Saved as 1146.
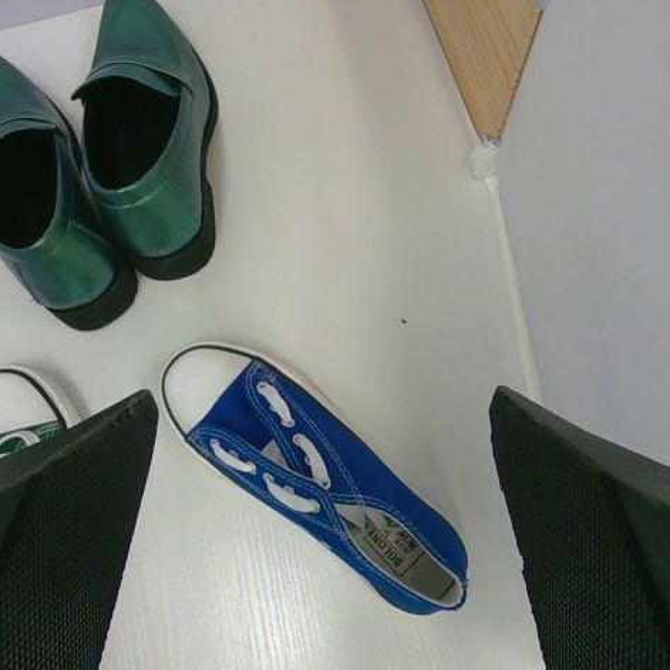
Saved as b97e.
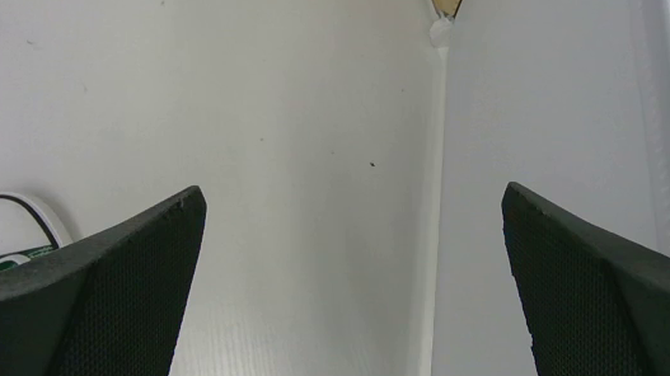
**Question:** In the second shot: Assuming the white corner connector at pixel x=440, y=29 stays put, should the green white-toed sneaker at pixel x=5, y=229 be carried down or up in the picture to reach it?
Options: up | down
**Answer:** up

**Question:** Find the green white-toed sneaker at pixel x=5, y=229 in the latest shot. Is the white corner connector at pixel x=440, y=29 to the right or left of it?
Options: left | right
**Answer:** right

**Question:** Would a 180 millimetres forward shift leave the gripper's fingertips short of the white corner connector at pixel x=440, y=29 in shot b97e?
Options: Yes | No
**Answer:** Yes

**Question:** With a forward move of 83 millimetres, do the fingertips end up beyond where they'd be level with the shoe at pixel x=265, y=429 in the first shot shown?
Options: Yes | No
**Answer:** No

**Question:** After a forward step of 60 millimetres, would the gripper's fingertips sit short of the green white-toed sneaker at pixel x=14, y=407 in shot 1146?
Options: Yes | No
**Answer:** Yes

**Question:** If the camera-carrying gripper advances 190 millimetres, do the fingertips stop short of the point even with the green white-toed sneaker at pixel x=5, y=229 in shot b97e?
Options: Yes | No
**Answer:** No

